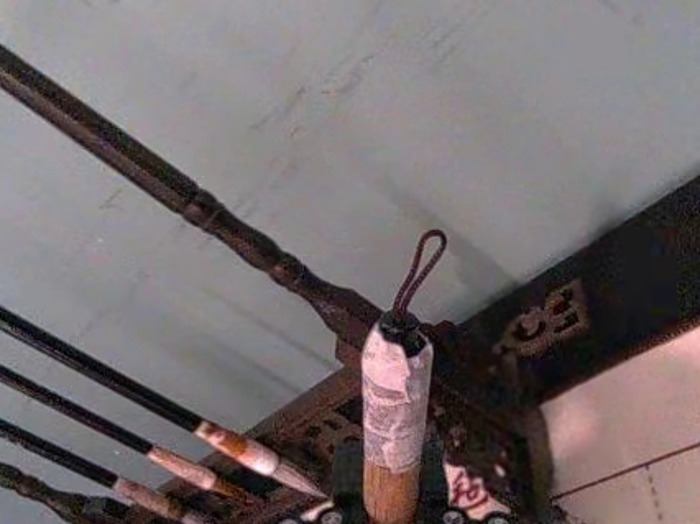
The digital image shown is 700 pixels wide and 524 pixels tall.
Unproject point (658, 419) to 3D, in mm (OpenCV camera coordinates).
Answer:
(133, 68, 277)

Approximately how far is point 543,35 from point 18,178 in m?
0.312

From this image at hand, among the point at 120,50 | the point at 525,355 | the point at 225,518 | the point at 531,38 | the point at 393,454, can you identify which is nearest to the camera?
the point at 393,454

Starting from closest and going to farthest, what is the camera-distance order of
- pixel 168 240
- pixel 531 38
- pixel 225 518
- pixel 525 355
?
pixel 531 38
pixel 525 355
pixel 225 518
pixel 168 240

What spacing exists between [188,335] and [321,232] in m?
0.149

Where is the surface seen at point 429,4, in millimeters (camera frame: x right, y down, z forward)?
(37, -121, 300)

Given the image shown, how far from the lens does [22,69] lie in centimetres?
20.8

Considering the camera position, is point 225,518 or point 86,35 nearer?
point 86,35

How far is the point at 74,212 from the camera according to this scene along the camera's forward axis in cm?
40.8

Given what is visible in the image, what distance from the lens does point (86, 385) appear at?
530mm

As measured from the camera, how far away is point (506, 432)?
0.299m

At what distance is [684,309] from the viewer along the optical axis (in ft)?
0.989

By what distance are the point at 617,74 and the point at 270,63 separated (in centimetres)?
17.2

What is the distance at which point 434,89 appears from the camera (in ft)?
1.078

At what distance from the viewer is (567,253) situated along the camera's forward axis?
0.393m

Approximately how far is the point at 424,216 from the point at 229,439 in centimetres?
16.9

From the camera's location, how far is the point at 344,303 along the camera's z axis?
26.0cm

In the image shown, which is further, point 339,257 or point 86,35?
point 339,257

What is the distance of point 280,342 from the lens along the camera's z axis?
1.558ft

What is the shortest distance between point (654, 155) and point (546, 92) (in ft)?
0.237

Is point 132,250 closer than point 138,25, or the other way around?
point 138,25

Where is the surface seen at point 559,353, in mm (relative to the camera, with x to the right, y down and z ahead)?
(114, 50, 349)

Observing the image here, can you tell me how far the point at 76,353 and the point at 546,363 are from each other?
237 millimetres
